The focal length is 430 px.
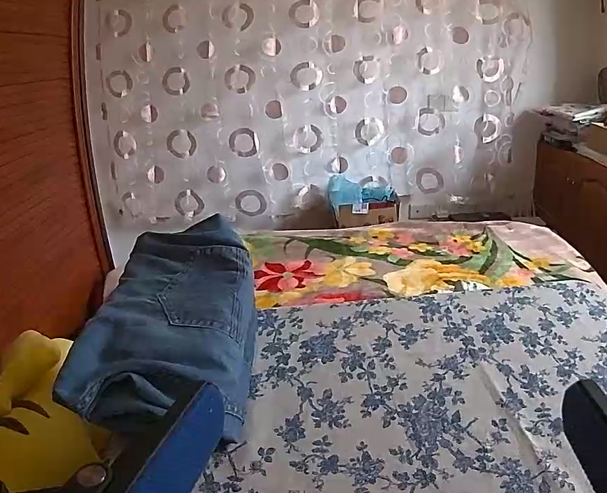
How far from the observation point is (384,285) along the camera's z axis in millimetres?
1113

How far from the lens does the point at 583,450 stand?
0.264 ft

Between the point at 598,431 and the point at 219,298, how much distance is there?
391mm

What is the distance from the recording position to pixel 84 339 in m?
0.370

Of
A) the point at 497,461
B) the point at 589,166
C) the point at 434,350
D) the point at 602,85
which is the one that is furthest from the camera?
the point at 602,85

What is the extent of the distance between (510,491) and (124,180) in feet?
7.088

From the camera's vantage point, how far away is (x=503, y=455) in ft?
1.028

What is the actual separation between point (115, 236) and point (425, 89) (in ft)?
5.712

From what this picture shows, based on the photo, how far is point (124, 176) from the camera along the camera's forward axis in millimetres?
2061

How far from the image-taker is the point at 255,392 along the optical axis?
430mm

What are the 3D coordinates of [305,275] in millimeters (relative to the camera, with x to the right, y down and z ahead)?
(6, 79, 1211)

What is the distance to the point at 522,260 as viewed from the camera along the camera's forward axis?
1189 millimetres

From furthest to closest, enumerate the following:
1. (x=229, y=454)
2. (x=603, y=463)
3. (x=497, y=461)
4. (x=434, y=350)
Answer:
1. (x=434, y=350)
2. (x=229, y=454)
3. (x=497, y=461)
4. (x=603, y=463)

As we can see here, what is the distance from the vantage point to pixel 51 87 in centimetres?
93.4

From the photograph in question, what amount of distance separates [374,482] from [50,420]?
0.456 m

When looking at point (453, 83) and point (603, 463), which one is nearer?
point (603, 463)

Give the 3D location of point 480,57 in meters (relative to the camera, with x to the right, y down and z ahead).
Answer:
(0.819, -0.942, 1.842)

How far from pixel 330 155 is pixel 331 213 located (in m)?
0.282

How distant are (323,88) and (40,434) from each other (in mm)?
1815

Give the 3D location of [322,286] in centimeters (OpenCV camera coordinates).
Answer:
(4.9, 10.5, 112.3)

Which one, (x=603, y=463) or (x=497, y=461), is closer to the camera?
(x=603, y=463)

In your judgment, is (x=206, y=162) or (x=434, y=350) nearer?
(x=434, y=350)

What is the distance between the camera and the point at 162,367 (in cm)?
34.3
